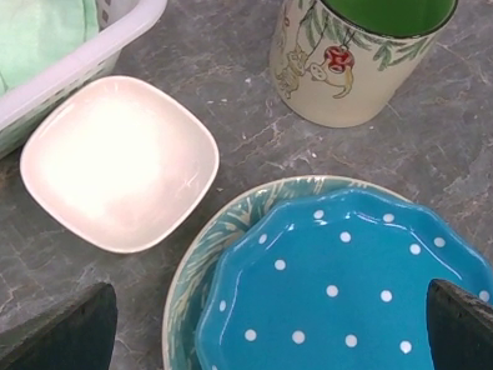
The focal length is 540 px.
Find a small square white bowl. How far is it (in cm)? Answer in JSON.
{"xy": [121, 150], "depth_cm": 34.6}
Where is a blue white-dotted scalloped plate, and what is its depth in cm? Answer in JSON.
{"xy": [312, 338], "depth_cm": 33.1}
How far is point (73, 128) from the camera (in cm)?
32.9
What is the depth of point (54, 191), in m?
0.32
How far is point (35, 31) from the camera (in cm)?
33.4
